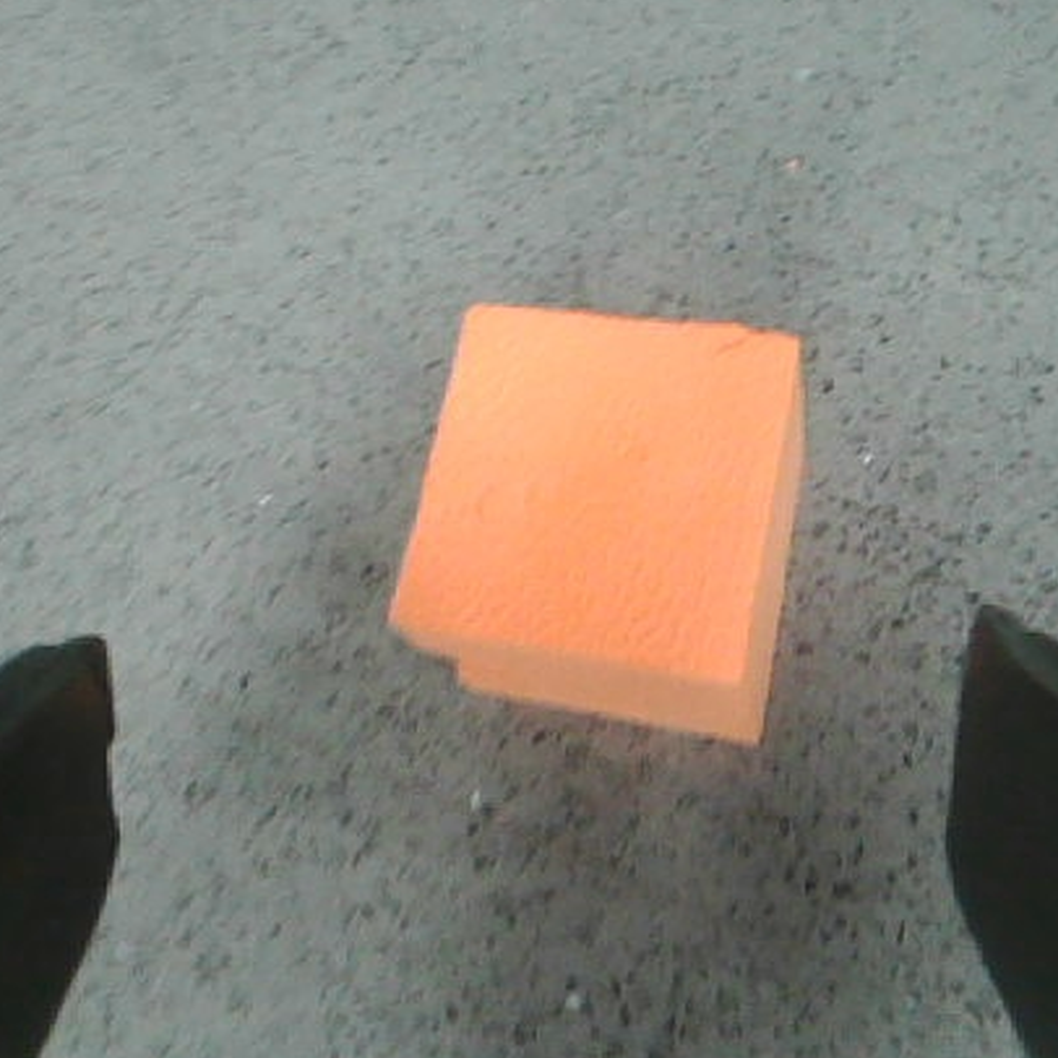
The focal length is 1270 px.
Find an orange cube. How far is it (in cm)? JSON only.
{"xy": [595, 558], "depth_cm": 20.5}
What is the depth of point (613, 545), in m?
0.205
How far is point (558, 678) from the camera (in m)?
0.225
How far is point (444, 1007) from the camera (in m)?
0.243
